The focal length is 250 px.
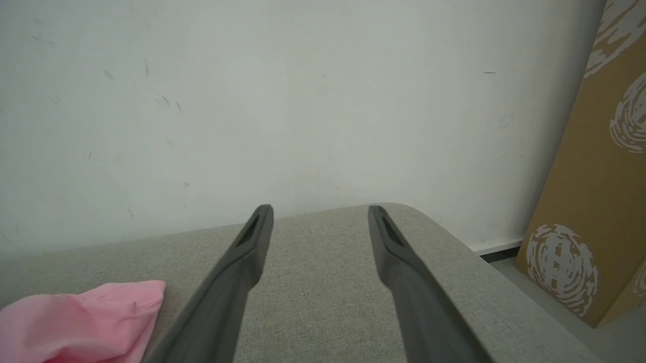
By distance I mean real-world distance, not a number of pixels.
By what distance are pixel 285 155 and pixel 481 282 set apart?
1.305 feet

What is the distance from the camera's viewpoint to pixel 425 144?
591 millimetres

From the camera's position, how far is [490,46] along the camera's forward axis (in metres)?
0.524

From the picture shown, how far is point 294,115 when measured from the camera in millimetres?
497

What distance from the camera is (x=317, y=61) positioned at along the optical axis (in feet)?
1.522

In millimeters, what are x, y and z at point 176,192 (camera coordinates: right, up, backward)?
(-299, -25, -513)

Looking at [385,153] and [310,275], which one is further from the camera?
[385,153]

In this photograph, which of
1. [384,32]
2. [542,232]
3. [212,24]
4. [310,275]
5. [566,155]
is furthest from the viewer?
[542,232]

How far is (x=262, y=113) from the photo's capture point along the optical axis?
48.3cm

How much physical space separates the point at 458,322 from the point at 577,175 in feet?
2.715

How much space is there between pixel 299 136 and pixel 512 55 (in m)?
0.514

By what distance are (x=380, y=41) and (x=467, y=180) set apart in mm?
431

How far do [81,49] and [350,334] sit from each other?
0.565 metres

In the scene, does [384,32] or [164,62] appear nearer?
[164,62]

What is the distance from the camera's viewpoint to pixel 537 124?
0.641 meters

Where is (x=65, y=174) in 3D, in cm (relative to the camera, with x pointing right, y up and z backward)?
(-48.4, 1.2, -45.2)

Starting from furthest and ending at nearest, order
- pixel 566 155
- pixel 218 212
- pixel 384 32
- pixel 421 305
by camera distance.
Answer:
1. pixel 566 155
2. pixel 218 212
3. pixel 384 32
4. pixel 421 305

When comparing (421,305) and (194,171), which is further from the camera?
(194,171)

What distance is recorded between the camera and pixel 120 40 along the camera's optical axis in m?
0.386

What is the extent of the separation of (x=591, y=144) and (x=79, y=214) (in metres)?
1.158

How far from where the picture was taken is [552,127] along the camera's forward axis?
65.8 cm

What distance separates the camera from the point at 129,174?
47.8 centimetres

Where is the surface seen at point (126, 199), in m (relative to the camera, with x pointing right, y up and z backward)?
(-0.395, -0.038, -0.496)
